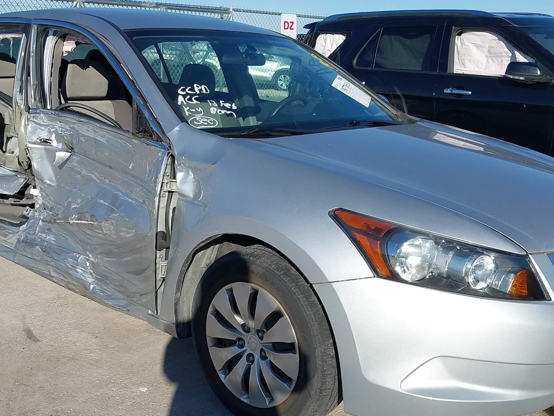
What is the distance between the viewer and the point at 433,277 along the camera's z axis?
2.41 m

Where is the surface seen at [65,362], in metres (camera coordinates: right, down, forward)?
(-1.06, 0.77, 3.48)

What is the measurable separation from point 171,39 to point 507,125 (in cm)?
344

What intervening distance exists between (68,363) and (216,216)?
1244 millimetres

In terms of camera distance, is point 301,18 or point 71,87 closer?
point 71,87

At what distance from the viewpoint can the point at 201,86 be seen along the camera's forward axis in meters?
3.44

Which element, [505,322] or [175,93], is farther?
[175,93]

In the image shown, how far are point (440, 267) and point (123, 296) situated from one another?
1603 mm

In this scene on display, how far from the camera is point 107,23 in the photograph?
143 inches

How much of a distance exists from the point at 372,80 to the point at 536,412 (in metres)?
4.35

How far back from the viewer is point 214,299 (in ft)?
9.54

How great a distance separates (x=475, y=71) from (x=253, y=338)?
448 centimetres

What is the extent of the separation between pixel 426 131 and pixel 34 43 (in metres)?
2.21

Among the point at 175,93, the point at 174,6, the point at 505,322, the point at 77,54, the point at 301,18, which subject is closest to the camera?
the point at 505,322

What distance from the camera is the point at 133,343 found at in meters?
3.70

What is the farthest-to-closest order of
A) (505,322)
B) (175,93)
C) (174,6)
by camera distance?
(174,6)
(175,93)
(505,322)

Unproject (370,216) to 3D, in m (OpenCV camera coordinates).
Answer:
(0.34, 0.03, 2.50)

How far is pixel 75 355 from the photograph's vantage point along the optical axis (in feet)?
11.6

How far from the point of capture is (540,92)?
5890 millimetres

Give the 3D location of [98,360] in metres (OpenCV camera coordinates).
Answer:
(-0.90, 0.77, 3.50)

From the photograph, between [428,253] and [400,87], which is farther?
[400,87]

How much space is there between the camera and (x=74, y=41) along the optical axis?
3.82 metres

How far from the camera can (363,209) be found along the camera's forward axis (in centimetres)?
253
